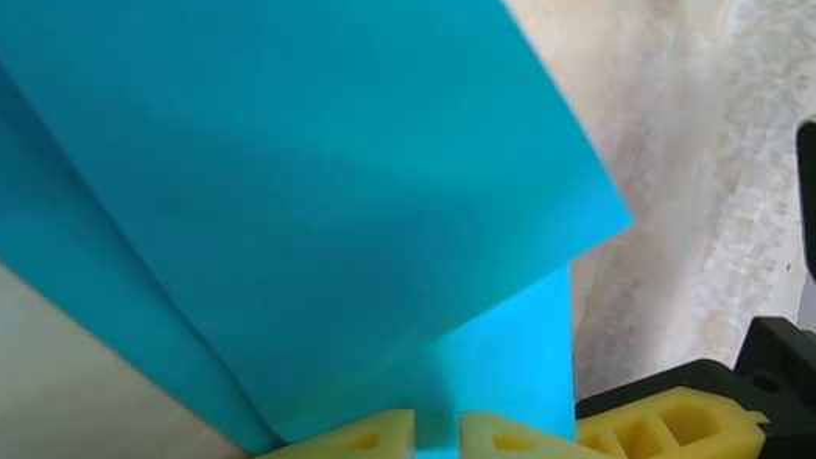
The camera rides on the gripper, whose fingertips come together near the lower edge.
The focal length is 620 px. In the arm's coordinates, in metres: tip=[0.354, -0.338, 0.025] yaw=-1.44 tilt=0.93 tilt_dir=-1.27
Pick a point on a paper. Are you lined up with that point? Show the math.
Paper: pixel (287, 117)
Spot straight below the gripper: (437, 438)
Error right in the picture ≈ -0.020 m
Error up in the picture ≈ 0.051 m
Picture right, in the arm's axes = (cos(yaw), sin(yaw)) = (cos(-1.44), sin(-1.44)) = (0.130, -0.991)
Picture up, in the arm's axes = (-sin(yaw), cos(yaw)) = (0.991, 0.130)
Move = error right * picture right + error up * picture up = -0.020 * (0.130, -0.991) + 0.051 * (0.991, 0.130) = (0.048, 0.026) m
Goal = tip + move = (0.354, -0.338) + (0.048, 0.026) = (0.402, -0.312) m
Length of the move = sqrt(0.048^2 + 0.026^2) = 0.055 m
Lined up (within 0.02 m)? 0.055 >= 0.02, so no
